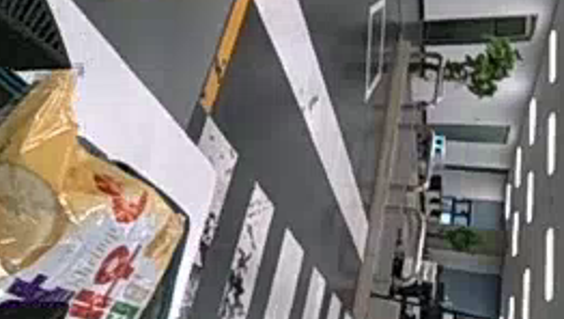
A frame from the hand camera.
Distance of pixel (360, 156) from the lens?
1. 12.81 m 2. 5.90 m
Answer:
2
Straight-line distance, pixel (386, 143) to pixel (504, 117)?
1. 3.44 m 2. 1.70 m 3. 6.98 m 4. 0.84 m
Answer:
3
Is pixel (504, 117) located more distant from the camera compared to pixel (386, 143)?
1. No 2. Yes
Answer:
2
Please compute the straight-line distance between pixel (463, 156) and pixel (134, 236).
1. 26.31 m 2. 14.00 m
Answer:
2
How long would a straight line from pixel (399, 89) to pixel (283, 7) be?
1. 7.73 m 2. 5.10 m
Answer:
2
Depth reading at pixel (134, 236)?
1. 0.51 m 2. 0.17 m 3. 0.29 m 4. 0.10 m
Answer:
3
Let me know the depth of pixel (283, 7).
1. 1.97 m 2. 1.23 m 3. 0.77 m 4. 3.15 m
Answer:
4
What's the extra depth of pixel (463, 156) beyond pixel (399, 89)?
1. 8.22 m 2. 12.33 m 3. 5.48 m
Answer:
3
